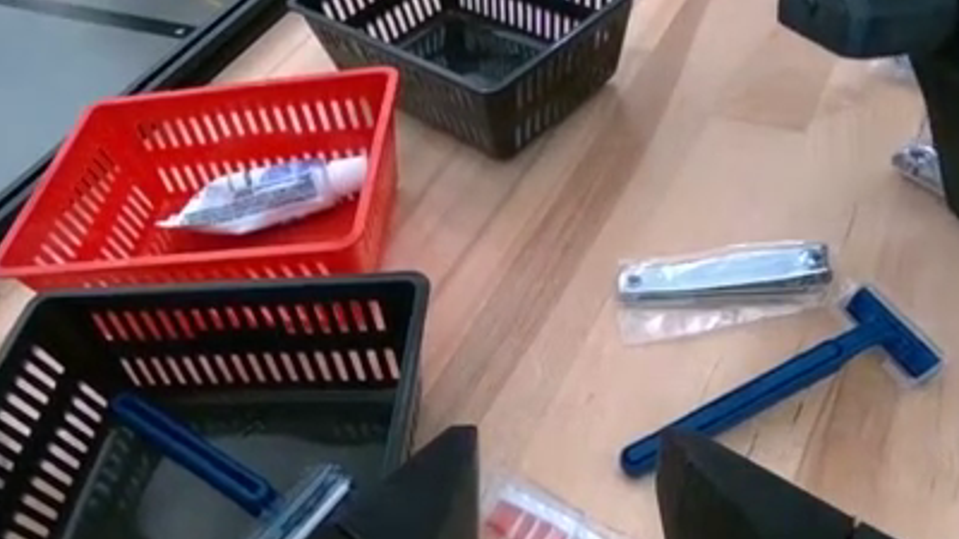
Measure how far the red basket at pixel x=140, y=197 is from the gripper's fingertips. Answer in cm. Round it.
34cm
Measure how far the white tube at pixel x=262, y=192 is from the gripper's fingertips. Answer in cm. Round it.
28cm
